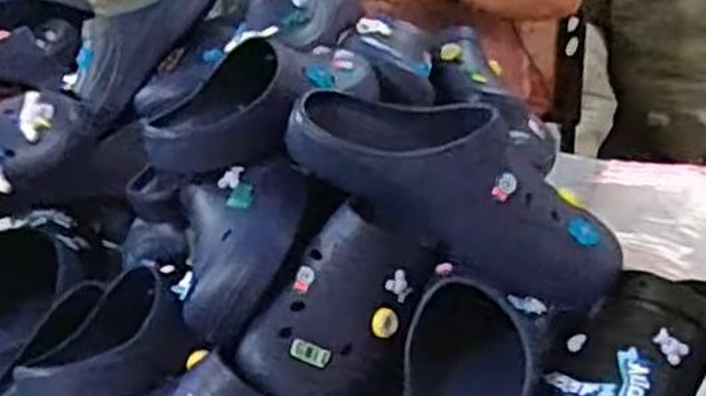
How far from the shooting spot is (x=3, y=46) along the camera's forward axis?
1566 mm

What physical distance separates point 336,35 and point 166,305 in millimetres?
484

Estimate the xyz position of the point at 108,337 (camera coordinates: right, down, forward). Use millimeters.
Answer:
(-215, 124, 778)

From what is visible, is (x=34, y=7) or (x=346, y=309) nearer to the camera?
(x=346, y=309)

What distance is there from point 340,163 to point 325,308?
140mm

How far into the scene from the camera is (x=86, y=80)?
1167 mm

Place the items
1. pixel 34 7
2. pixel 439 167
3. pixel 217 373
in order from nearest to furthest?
pixel 217 373 < pixel 439 167 < pixel 34 7

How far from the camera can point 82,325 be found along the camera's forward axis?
2.721 ft

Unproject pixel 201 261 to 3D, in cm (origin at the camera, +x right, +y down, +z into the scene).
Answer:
(-13.3, 5.6, 77.9)

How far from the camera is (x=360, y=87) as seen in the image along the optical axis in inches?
36.67

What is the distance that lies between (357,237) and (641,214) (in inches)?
22.36

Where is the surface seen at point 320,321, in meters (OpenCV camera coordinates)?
(-0.027, 0.102, 0.743)

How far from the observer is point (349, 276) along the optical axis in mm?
752

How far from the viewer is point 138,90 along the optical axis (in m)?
1.144

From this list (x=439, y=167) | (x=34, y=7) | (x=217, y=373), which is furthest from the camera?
(x=34, y=7)

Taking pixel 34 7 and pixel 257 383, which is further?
pixel 34 7

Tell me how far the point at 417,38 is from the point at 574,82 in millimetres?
934

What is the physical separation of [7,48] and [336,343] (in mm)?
1104

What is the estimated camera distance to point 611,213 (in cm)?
121.7

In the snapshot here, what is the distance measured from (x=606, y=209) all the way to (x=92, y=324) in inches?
28.28

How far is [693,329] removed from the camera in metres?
0.774

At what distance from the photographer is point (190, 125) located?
85.3cm

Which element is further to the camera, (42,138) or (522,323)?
(42,138)
